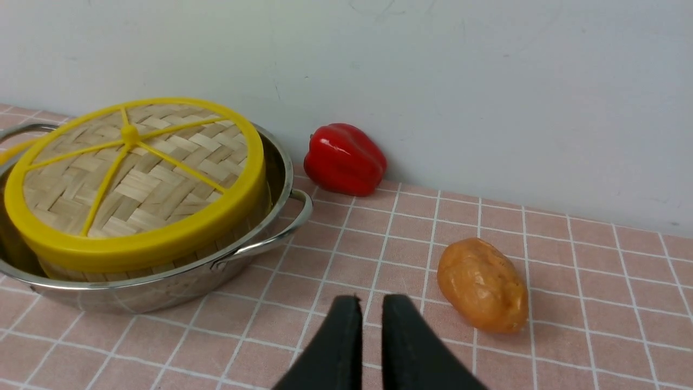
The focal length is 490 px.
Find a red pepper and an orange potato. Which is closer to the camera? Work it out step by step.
Red pepper: pixel (344, 160), depth ≈ 53.2 cm
Orange potato: pixel (482, 284), depth ≈ 39.4 cm
Compare the depths: 39.4 < 53.2
Answer: orange potato
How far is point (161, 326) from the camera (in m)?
0.415
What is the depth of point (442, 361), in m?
0.085
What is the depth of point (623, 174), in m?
0.523
